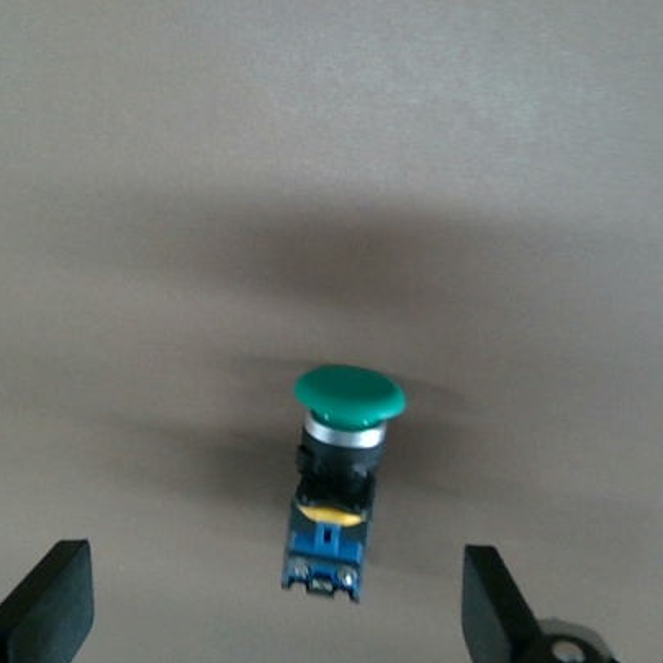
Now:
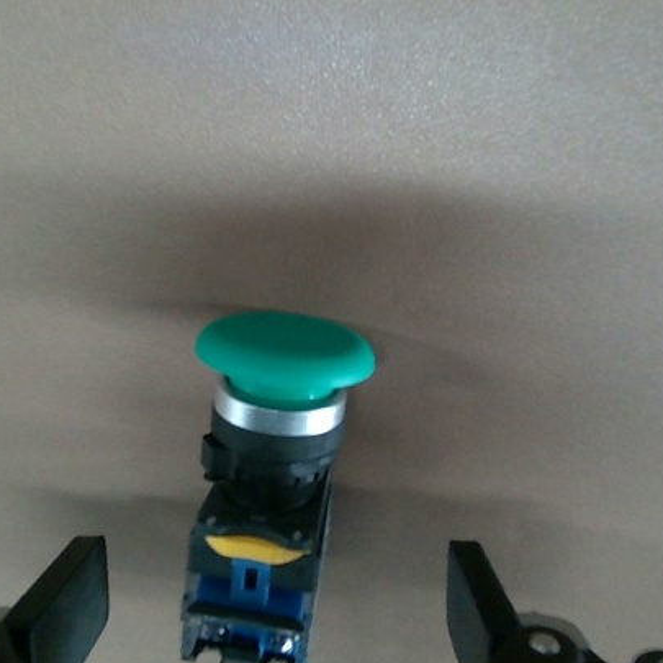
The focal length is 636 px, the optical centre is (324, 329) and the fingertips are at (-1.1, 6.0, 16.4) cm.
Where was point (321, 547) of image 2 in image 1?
[371, 516]
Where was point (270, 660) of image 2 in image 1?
[338, 590]
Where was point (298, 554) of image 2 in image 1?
[357, 519]
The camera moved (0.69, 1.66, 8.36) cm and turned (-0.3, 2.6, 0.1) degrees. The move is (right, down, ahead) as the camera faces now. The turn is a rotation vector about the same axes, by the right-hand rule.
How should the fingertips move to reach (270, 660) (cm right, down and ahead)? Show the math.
Match in image 1: (338, 590)
Lens distortion: small
With the camera's turn undone = (338, 590) rotated by (0.3, -2.6, -0.1) degrees = (310, 586)
Disparity in y = 586 - 660 = -74 px
Pixels from centre = 586 - 329 = 257 px
Depth = (focal length × move down - pixels from centre × move ahead) / disparity = (636 × 1.66 - 257 × 8.36) / (-74) = (1055.76 - 2148.52) / (-74) = -1092.76 / (-74) = 14.8 cm
Right of the camera = (x - centre x) × depth / focal length = (270 - 324) × 14.8 / 636 = -1.3 cm
Down from the camera = (y - centre y) × depth / focal length = (660 - 329) × 14.8 / 636 = 7.7 cm
Offset = (right, down, depth) - fingertips = (-1.3, 7.7, 14.8) - (-1.1, 6.0, 16.4) = (-0.2, 1.7, -1.6) cm
Between the fingers? maybe
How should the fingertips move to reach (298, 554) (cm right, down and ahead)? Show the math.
Match in image 1: (357, 519)
Lens distortion: small
With the camera's turn undone = (357, 519) rotated by (0.3, -2.6, -0.1) degrees = (328, 515)
Disparity in y = 515 - 554 = -39 px
Pixels from centre = 515 - 329 = 186 px
Depth = (focal length × move down - pixels from centre × move ahead) / disparity = (636 × 1.66 - 186 × 8.36) / (-39) = (1055.76 - 1554.96) / (-39) = -499.2 / (-39) = 12.8 cm
Right of the camera = (x - centre x) × depth / focal length = (298 - 324) × 12.8 / 636 = -0.5 cm
Down from the camera = (y - centre y) × depth / focal length = (554 - 329) × 12.8 / 636 = 4.5 cm
Offset = (right, down, depth) - fingertips = (-0.5, 4.5, 12.8) - (-1.1, 6.0, 16.4) = (0.6, -1.5, -3.6) cm
Between the fingers? no
